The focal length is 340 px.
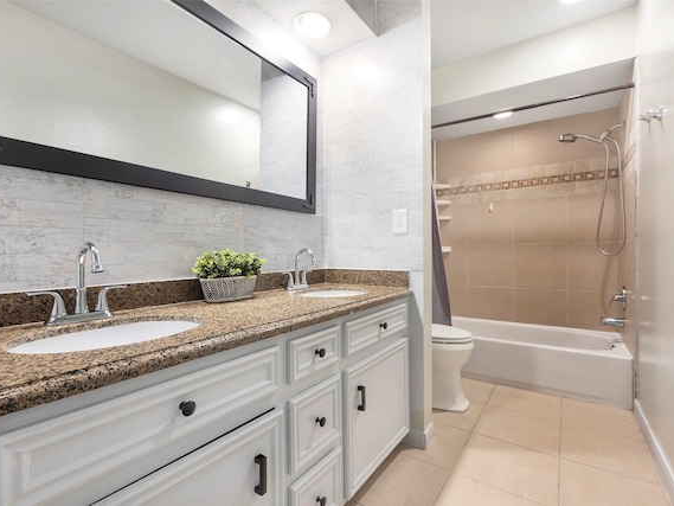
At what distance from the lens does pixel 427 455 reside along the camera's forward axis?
1669 millimetres

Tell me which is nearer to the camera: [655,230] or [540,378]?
[655,230]

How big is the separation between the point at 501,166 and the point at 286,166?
2333mm

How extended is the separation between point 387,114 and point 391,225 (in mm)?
585

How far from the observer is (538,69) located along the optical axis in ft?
7.62

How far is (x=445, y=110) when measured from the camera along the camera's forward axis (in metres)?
2.80

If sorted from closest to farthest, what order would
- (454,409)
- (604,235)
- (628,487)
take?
(628,487) < (454,409) < (604,235)

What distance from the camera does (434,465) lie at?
1595 millimetres

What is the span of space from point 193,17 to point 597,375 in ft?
9.63

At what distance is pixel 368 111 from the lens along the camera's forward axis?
6.12 feet

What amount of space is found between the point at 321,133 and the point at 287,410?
61.3 inches

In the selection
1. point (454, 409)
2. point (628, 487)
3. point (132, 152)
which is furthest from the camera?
point (454, 409)

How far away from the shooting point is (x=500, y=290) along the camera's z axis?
3.23 metres

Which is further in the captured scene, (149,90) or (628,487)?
(628,487)

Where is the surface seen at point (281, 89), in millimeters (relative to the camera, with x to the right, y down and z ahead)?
(-288, -839, 1753)

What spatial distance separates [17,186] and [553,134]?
353cm

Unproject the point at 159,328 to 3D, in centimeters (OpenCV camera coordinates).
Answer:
(-53, 23, 101)

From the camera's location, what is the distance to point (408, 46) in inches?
69.1

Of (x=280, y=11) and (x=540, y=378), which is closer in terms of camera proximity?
(x=280, y=11)

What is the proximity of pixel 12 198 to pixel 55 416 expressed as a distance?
27.6 inches

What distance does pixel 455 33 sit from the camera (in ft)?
7.51

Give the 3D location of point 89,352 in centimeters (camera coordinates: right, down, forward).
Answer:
(-45, 18, 62)

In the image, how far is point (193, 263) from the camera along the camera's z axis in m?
1.32
